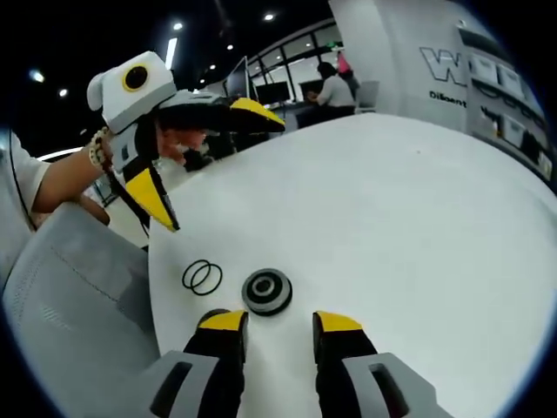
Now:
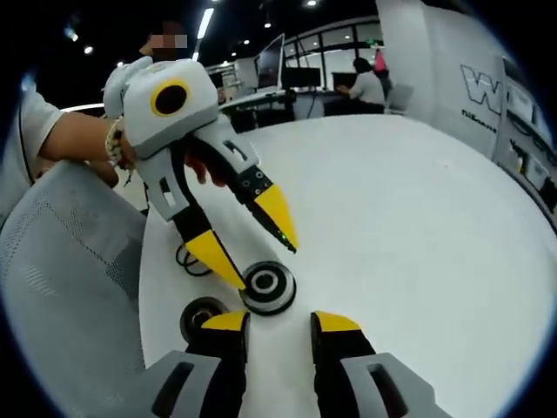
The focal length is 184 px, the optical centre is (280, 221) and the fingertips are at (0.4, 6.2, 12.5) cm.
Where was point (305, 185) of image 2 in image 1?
[287, 196]
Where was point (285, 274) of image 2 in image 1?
[281, 278]
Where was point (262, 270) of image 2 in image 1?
[261, 276]
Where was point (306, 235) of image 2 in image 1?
[297, 240]
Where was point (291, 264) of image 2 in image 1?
[286, 269]
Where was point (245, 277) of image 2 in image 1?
[247, 284]
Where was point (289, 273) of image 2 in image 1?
[285, 277]
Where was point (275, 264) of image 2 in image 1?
[272, 270]
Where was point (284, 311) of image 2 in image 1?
[282, 311]
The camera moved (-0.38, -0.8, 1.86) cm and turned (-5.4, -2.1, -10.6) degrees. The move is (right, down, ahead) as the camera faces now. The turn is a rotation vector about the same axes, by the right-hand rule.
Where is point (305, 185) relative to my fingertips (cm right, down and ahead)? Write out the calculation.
Same point in image 1: (287, 196)
Lens distortion: small
Corrected for the turn = (287, 196) rotated by (5.4, 2.1, 10.6) degrees = (300, 180)
Parallax in x = 300 - 305 = -5 px, too small to triangulate
Estimated depth ≈ 25.6 cm
Right of the camera = (x - centre x) · depth / focal length = (305 - 280) · 25.6 / 184 = 3.5 cm
Down from the camera = (y - centre y) · depth / focal length = (185 - 221) · 25.6 / 184 = -5.0 cm
Offset = (right, down, depth) - fingertips = (3.5, -5.0, 25.6) - (0.4, 6.2, 12.5) = (3.1, -11.2, 13.1) cm
Would the fingertips close on that exact spot? no
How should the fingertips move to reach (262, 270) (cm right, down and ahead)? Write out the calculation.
Same point in image 1: (261, 276)
Lens distortion: small
Corrected for the turn = (261, 276) rotated by (5.4, 2.1, 10.6) degrees = (260, 254)
Parallax in y = 254 - 270 = -16 px
Pixels from centre = 254 - 221 = 33 px
Depth = (focal length · move down - pixels from centre · move ahead) / parallax = (184 · (-0.8) - 33 · 1.86) / (-16) = (-147.2 - 61.38) / (-16) = -208.58 / (-16) = 13.0 cm
Right of the camera = (x - centre x) · depth / focal length = (262 - 280) · 13.0 / 184 = -1.3 cm
Down from the camera = (y - centre y) · depth / focal length = (270 - 221) · 13.0 / 184 = 3.5 cm
Offset = (right, down, depth) - fingertips = (-1.3, 3.5, 13.0) - (0.4, 6.2, 12.5) = (-1.7, -2.7, 0.5) cm
Would the fingertips close on that exact spot? no
